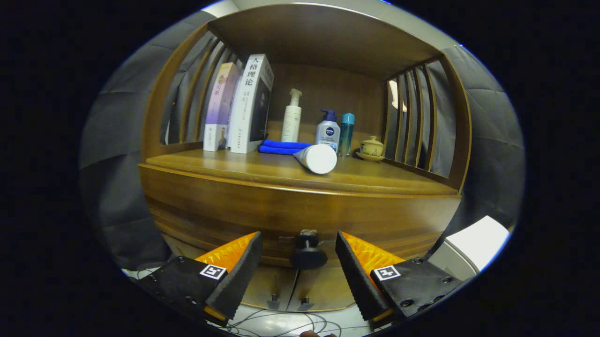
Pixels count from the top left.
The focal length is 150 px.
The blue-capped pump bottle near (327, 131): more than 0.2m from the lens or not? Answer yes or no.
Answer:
Yes
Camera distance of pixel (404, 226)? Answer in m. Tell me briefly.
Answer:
Looks like 0.169m.
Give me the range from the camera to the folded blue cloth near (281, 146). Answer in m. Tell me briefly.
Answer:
Approximately 0.325m.
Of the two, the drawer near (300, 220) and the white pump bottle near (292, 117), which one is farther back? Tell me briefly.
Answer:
The white pump bottle sits farther back.
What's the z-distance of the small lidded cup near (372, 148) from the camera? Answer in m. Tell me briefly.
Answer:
It's about 0.394m away.
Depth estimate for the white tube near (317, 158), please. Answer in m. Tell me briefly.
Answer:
It's 0.172m away.
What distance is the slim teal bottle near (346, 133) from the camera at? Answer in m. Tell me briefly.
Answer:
It's roughly 0.390m from the lens.
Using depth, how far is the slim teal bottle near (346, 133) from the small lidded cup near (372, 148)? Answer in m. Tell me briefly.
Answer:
Approximately 0.088m.
